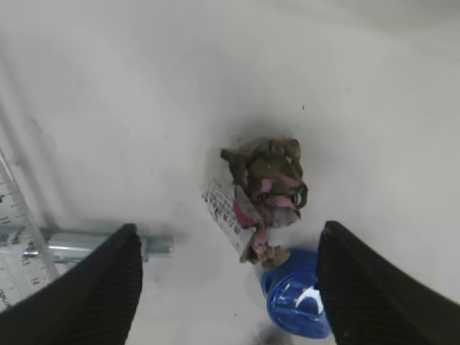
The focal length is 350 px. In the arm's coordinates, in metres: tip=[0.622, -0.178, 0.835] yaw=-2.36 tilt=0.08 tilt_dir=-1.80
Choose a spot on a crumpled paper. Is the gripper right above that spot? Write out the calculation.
Crumpled paper: at (267, 191)
Spot straight below the gripper: (223, 201)
Gap right in the image ≈ 0.018 m
Gap up in the image ≈ 0.004 m
Image right, in the arm's axes = (cos(yaw), sin(yaw)) = (cos(-2.36), sin(-2.36)) = (-0.710, -0.704)
Image up, in the arm's axes = (-sin(yaw), cos(yaw)) = (0.704, -0.710)
Move = gap right * image right + gap up * image up = 0.018 * (-0.710, -0.704) + 0.004 * (0.704, -0.710) = (-0.010, -0.016) m
Goal = tip + move = (0.622, -0.178) + (-0.010, -0.016) = (0.612, -0.194) m
Distance to move = sqrt((-0.010)^2 + (-0.016)^2) = 0.019 m
Lined up (within 0.02 m)? 0.019 < 0.02, so yes
